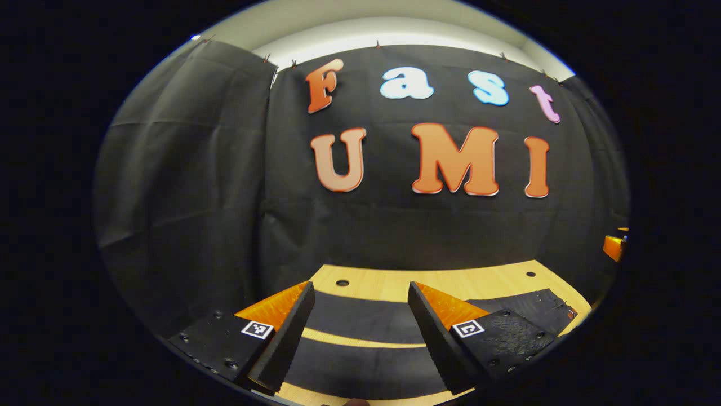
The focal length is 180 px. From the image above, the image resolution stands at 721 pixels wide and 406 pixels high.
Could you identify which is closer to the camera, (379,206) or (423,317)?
(423,317)

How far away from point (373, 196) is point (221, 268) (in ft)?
2.473

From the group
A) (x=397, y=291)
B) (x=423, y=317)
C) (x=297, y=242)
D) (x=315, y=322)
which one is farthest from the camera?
(x=297, y=242)

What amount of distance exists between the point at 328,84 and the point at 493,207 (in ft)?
3.322

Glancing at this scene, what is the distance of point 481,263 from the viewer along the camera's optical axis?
1.978 feet

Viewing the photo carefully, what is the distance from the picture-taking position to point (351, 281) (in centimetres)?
67.3

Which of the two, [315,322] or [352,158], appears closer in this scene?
[315,322]

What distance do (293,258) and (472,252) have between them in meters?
0.860

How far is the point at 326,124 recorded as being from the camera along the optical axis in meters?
0.753

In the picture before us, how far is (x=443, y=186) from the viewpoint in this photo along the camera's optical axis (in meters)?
0.642

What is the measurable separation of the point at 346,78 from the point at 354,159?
1.713 feet

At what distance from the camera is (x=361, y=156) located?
73.8cm

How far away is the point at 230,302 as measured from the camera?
0.542 metres

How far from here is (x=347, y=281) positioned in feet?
2.197

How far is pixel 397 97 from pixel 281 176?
27.29 inches

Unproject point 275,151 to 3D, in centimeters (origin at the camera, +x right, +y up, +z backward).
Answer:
(-42.3, 30.8, -80.2)

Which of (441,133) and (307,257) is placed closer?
(441,133)

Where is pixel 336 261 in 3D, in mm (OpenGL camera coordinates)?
(-114, -314, -844)

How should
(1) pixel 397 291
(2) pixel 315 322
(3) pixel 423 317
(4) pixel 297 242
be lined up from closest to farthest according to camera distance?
1. (3) pixel 423 317
2. (2) pixel 315 322
3. (1) pixel 397 291
4. (4) pixel 297 242

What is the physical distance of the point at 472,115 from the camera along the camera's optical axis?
0.523 meters

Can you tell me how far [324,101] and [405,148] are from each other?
1.626ft

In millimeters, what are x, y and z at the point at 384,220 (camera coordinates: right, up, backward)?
(106, -70, -761)

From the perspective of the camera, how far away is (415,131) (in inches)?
25.61
